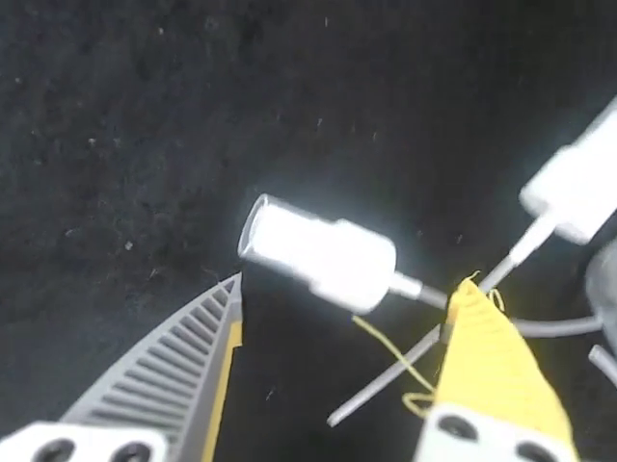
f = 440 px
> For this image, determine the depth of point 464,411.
7.9cm.
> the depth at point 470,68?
12.5cm.
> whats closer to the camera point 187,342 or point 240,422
Point 187,342.
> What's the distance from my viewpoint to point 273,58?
11.7cm.
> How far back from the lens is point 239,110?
12.1cm.
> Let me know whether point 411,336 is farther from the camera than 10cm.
Yes.
